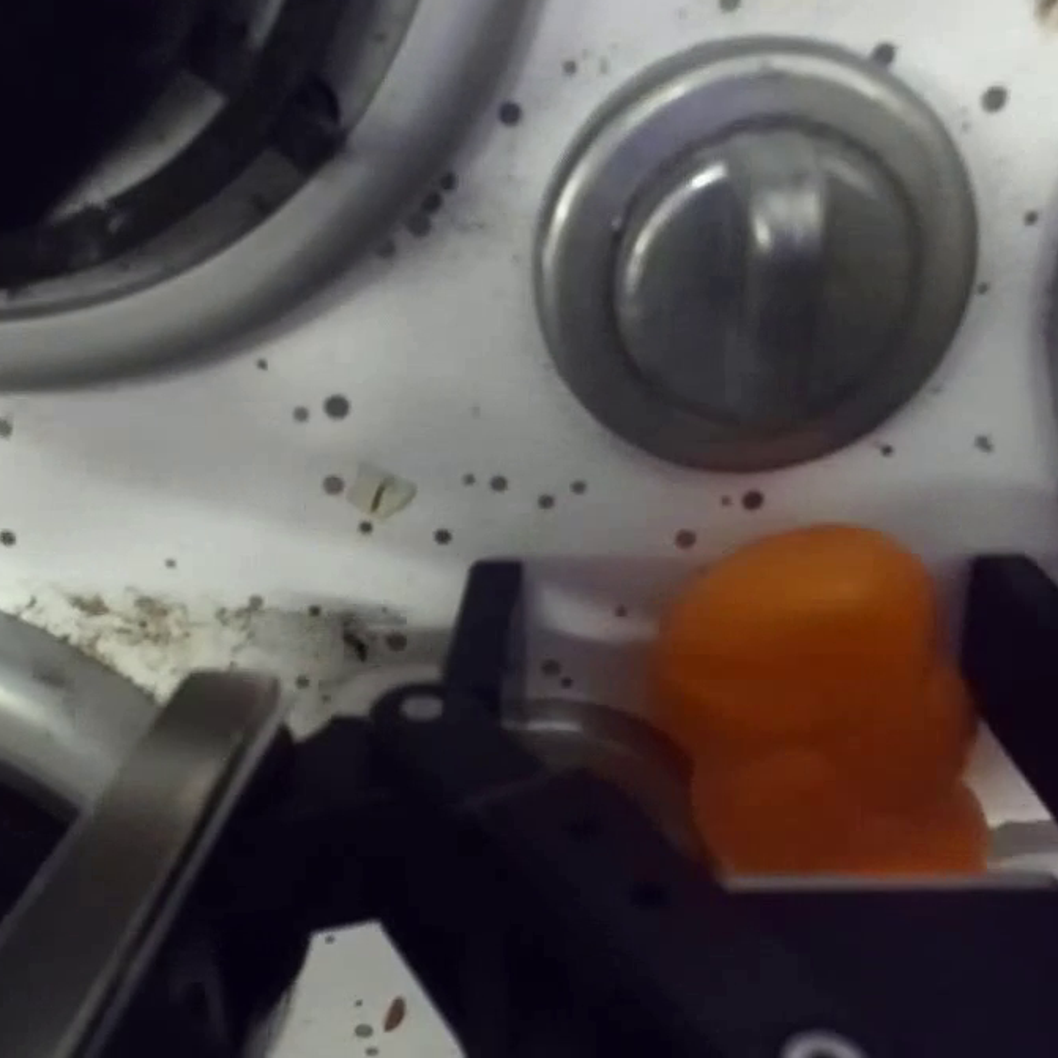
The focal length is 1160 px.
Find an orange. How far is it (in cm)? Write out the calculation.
Pixel: (812, 681)
Endpoints: (663, 731), (966, 690)
Size in the image = √((966 - 663)² + (731 - 690)²) = 306 px
Real size ≈ 4.2 cm
Distance = focal length × real size / size in the image = 1160 × 4.2 / 306 = 15.9 cm
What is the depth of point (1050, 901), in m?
0.094
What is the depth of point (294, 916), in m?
0.113
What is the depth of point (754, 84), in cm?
13.2
